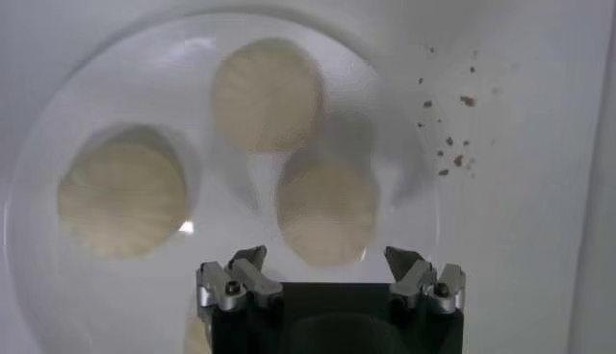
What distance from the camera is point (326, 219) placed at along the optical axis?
0.882 ft

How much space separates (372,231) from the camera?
0.276 metres

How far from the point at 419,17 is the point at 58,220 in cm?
32.9

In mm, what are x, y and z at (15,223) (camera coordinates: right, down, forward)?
(-209, 32, 221)

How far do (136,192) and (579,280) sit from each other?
42.3 centimetres

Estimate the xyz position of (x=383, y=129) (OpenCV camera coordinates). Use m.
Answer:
(0.061, -0.041, 0.267)

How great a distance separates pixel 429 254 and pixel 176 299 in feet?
0.723

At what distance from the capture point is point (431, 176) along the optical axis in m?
0.278

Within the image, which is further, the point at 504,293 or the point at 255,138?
the point at 504,293

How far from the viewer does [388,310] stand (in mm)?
146

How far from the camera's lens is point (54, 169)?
22.0cm

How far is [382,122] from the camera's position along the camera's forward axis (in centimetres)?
26.6

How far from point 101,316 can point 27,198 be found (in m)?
0.101

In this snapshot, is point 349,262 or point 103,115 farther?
point 349,262

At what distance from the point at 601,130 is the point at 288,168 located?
0.316m

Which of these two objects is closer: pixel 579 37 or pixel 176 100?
pixel 176 100

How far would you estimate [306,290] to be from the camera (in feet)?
0.529

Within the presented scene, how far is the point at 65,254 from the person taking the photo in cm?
23.1

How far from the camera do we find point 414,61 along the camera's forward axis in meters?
0.275

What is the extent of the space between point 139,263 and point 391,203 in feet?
0.695

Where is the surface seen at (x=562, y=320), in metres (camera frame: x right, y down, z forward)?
(0.257, 0.146, 0.319)
